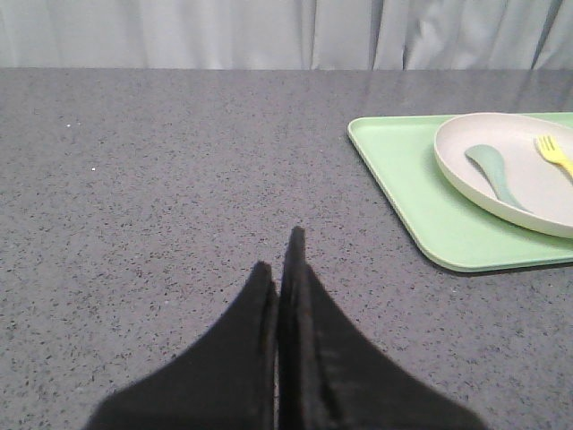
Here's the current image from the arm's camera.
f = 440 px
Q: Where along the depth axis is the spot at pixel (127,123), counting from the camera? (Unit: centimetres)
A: 53.7 centimetres.
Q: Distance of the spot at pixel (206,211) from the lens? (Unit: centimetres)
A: 40.9 centimetres.
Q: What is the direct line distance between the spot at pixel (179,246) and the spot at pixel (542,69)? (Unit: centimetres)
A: 77.0 centimetres.
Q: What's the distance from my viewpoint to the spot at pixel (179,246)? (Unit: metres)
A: 0.369 metres.
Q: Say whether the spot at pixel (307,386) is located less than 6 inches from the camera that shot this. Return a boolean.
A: True
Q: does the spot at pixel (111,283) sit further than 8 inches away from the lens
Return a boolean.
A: True
